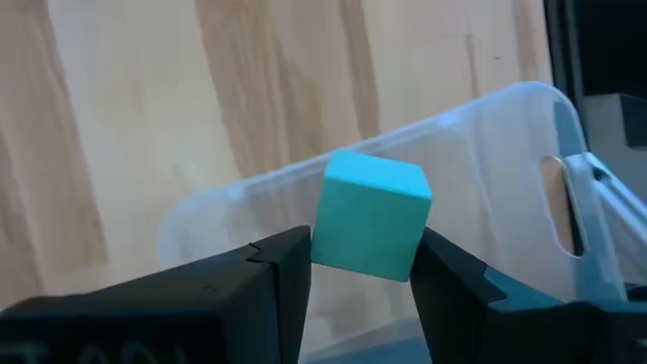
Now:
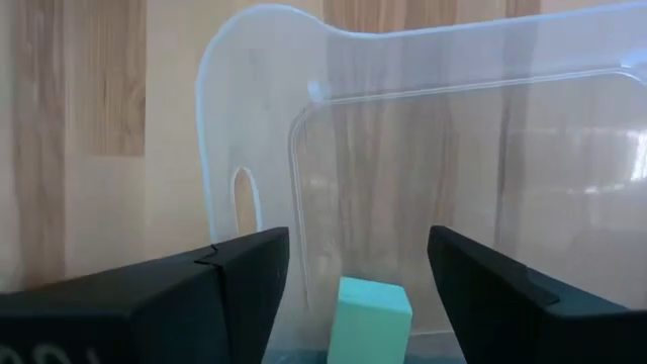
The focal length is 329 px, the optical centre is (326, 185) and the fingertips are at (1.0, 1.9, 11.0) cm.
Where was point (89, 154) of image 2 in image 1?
[63, 270]
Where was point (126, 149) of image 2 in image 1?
[93, 259]
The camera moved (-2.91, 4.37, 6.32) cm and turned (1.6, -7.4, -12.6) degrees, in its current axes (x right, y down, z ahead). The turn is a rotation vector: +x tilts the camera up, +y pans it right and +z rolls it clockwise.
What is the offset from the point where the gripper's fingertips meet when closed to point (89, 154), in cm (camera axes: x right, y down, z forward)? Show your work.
Match in image 1: (63, 270)
Lens distortion: small
Without the rotation = (63, 270) rotated by (-1.6, 7.4, 12.6) degrees = (114, 222)
Shift in y = 222 - 154 = 68 px
Pixels from centre = 222 - 185 = 37 px
Depth = (focal length × move down - pixels from centre × move ahead) / shift = (329 × 4.37 - 37 × 6.32) / 68 = (1437.73 - 233.84) / 68 = 1203.89 / 68 = 17.7 cm
Right of the camera ≈ -12.9 cm
Down from the camera ≈ -1.7 cm
From the fingertips = (right, down, depth) - fingertips = (-12.9, -1.7, 17.7) - (1.0, 1.9, 11.0) = (-13.9, -3.6, 6.7) cm
Would closing now pinch that exact spot? no
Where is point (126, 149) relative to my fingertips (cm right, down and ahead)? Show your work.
Match in image 1: (93, 259)
Lens distortion: small
Without the rotation = (93, 259) rotated by (-1.6, 7.4, 12.6) degrees = (140, 218)
Shift in y = 218 - 149 = 69 px
Pixels from centre = 218 - 185 = 33 px
Depth = (focal length × move down - pixels from centre × move ahead) / shift = (329 × 4.37 - 33 × 6.32) / 69 = (1437.73 - 208.56) / 69 = 1229.17 / 69 = 17.8 cm
Right of the camera = (x - centre x) × depth / focal length = (126 - 326) × 17.8 / 329 = -10.8 cm
Down from the camera = (y - centre y) × depth / focal length = (149 - 185) × 17.8 / 329 = -1.9 cm
From the fingertips = (right, down, depth) - fingertips = (-10.8, -1.9, 17.8) - (1.0, 1.9, 11.0) = (-11.8, -3.8, 6.8) cm
Would closing now pinch that exact spot? no
